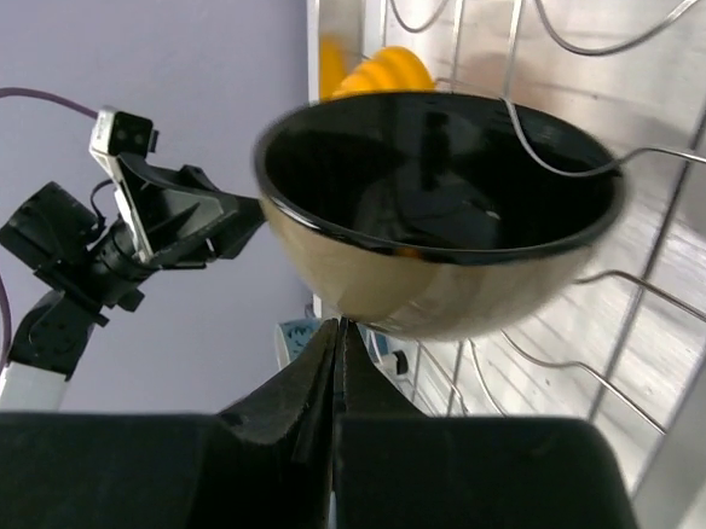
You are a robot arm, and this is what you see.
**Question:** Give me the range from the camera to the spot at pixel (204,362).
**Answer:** Roughly 82.6 cm from the viewpoint.

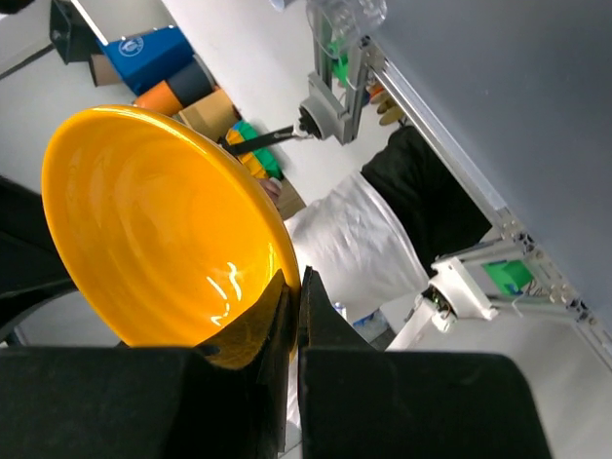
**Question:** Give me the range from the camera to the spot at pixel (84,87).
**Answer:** Roughly 256.7 cm from the viewpoint.

